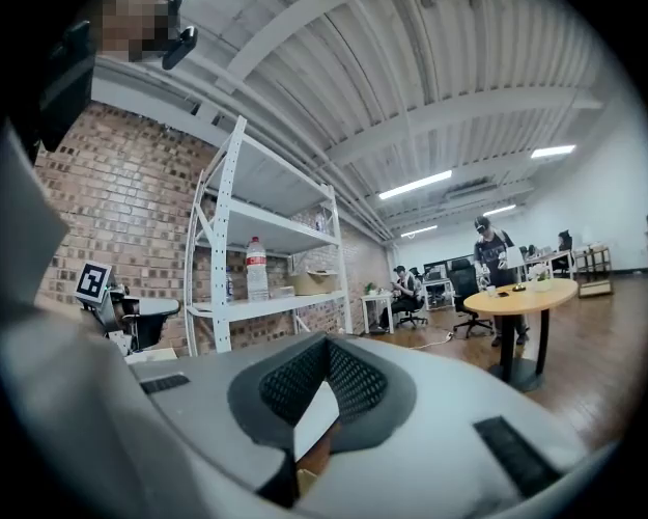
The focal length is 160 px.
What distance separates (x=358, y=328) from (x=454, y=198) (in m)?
3.846

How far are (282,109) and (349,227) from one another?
2.542 m

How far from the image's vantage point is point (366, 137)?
164.8 cm

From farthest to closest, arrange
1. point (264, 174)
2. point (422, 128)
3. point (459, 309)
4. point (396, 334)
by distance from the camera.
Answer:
point (396, 334) > point (459, 309) > point (422, 128) > point (264, 174)

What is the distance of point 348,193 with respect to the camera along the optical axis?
9.392 feet

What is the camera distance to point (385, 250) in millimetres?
5912

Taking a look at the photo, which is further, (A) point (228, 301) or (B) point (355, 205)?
(B) point (355, 205)

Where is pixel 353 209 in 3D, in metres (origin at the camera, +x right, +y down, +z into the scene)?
(0.605, -1.049, 3.131)

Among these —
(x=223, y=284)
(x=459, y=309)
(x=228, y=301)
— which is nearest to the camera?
(x=223, y=284)

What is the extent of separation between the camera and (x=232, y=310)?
496 millimetres

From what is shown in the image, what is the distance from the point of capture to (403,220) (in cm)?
416.3

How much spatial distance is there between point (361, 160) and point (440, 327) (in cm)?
320.8

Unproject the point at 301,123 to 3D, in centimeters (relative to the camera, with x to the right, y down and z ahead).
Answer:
(-28.7, -166.1, 152.3)

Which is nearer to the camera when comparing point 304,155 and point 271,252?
point 271,252

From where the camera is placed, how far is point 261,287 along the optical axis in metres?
0.717

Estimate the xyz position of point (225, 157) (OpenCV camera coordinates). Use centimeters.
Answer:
(-60.1, -61.2, 75.1)

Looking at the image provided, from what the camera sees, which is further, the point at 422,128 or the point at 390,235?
the point at 390,235

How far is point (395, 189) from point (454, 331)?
96.31 inches

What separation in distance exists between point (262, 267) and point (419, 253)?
209.84 inches

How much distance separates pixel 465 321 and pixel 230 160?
3709 millimetres

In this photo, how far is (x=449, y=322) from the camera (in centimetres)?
238.1

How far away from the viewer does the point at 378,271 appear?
4.597m

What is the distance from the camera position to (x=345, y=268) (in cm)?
279.2
